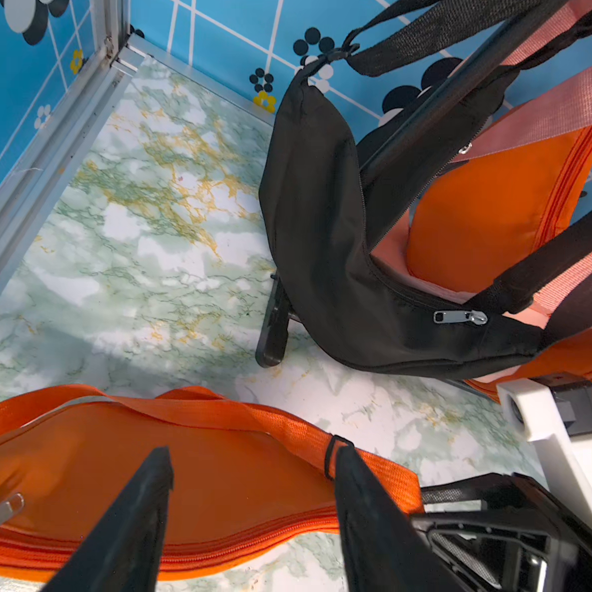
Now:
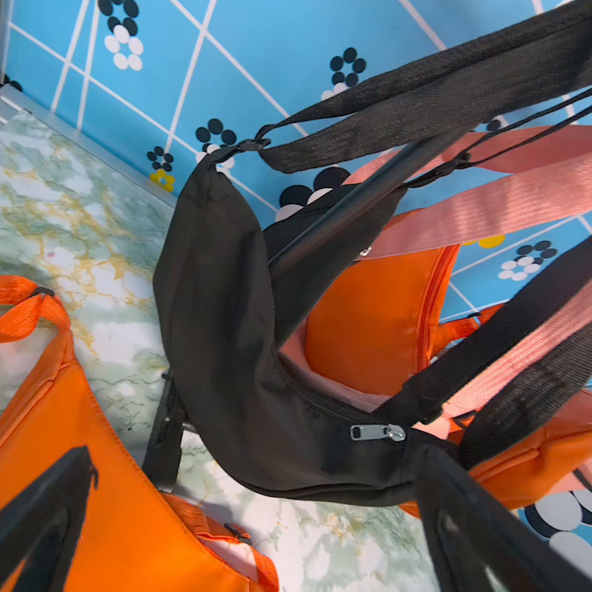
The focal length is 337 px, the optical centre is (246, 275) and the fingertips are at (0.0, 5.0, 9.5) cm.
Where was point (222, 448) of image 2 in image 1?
[321, 330]
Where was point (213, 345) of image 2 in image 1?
[311, 245]
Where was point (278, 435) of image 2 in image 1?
[367, 317]
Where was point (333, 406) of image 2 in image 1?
[421, 297]
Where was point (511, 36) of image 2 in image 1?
out of view
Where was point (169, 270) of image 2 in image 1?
[271, 185]
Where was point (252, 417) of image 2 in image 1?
[344, 303]
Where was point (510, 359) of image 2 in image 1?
out of view
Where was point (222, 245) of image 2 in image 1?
[316, 156]
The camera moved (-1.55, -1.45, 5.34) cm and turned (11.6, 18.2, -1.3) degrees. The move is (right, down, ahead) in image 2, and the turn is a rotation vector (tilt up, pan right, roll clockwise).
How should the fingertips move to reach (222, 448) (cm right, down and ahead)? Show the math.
Match in image 1: (321, 330)
Lens distortion: small, but non-square pixels can throw off triangulation
Depth by eye ≈ 31.6 cm
Right of the camera ≈ -2.2 cm
Down from the camera ≈ 15.3 cm
From the fingertips = (right, down, depth) - fingertips = (-2.2, 15.3, 31.6) - (0.0, 5.0, 9.5) = (-2.2, 10.3, 22.1) cm
If I closed now, would that point be between the fingertips? no
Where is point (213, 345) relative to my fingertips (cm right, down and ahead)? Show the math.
Match in image 1: (311, 245)
Lens distortion: small, but non-square pixels can throw off triangulation
Depth by eye ≈ 30.3 cm
Right of the camera ≈ -2.9 cm
Down from the camera ≈ 5.9 cm
From the fingertips = (right, down, depth) - fingertips = (-2.9, 5.9, 30.3) - (0.0, 5.0, 9.5) = (-2.9, 0.9, 20.8) cm
If I closed now, would that point be between the fingertips? no
